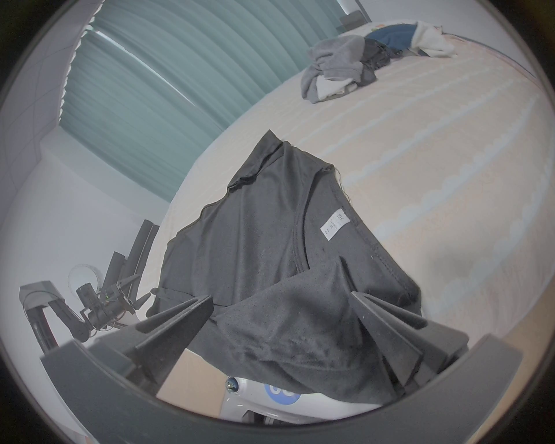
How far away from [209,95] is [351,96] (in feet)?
5.316

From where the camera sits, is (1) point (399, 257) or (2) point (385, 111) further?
(2) point (385, 111)

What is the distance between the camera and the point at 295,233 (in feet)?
0.580

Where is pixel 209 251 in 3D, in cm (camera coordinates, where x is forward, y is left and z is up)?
(28.5, 13.6, -6.0)

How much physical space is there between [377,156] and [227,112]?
173.6cm

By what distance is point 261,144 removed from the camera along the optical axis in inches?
12.13

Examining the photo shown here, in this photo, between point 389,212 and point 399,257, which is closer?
point 399,257

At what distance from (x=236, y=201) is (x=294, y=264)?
0.676 ft

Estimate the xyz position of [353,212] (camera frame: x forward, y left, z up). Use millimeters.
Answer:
(143, -79, 9)

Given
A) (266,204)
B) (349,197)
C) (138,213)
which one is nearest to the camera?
(349,197)

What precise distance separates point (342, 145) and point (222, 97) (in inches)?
65.78

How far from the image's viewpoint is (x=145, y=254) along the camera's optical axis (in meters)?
1.650

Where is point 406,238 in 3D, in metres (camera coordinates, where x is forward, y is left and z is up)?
(0.105, -0.113, -0.014)

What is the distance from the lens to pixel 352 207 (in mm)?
148

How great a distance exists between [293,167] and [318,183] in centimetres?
6.3

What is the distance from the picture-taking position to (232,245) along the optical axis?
9.76 inches

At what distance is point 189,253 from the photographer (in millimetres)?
349

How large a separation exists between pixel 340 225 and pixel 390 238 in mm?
51

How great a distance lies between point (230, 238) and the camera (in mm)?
263

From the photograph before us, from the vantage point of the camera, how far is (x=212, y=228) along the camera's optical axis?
324 millimetres

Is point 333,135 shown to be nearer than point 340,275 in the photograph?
No

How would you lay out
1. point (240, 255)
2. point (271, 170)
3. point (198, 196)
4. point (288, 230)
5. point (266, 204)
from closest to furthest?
point (288, 230) → point (240, 255) → point (266, 204) → point (271, 170) → point (198, 196)

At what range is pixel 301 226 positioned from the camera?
0.583 ft
